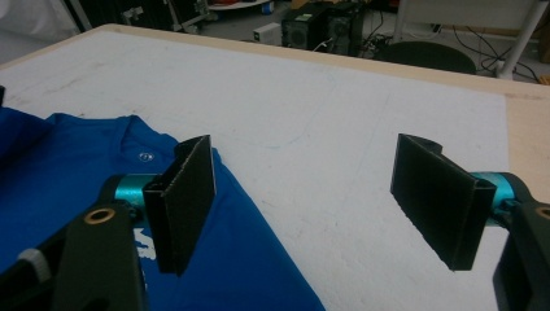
Between point (x=500, y=90) and point (x=221, y=209), the nearer to the camera turns out to be point (x=221, y=209).
From where the picture was taken, point (x=437, y=228) is about 8.1 centimetres away.
The distance between the lens and point (x=537, y=93) is 33.0 centimetres.
Measured point to point, point (x=197, y=74) and point (x=500, y=90) are 41.2 centimetres apart.
Along the camera's viewing axis, point (x=432, y=14) is 144.6 centimetres out.
The 3D distance between point (x=221, y=209) and point (x=537, y=93) comes to 38.5 centimetres.
Comparing point (x=382, y=298) and point (x=197, y=74), the smaller distance from the camera belongs to point (x=382, y=298).
